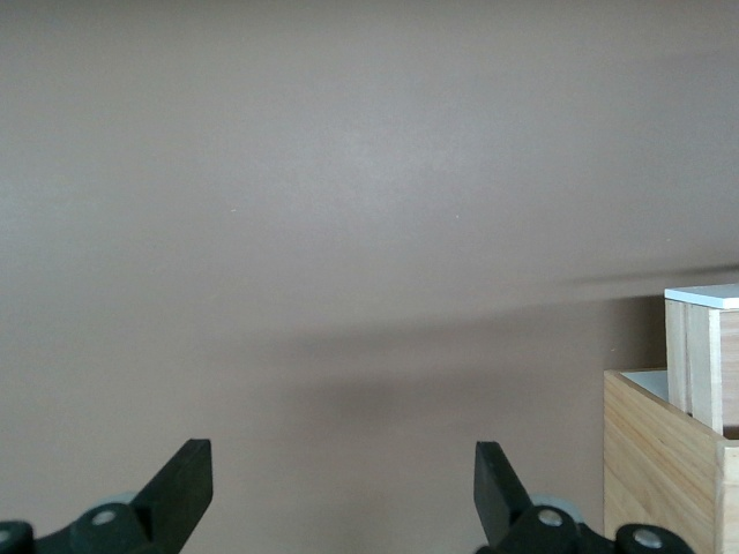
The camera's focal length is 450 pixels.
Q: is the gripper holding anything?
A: No, nothing between the fingers
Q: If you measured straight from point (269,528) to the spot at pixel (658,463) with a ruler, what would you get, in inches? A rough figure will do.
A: 19 in
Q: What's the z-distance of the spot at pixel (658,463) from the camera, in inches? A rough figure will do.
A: 18 in
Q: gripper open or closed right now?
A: Open, fingers wide apart
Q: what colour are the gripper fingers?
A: The gripper fingers are black.
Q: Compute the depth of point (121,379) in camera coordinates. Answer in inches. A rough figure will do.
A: 23 in
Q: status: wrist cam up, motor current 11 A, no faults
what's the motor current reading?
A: Motor current is 11 A.
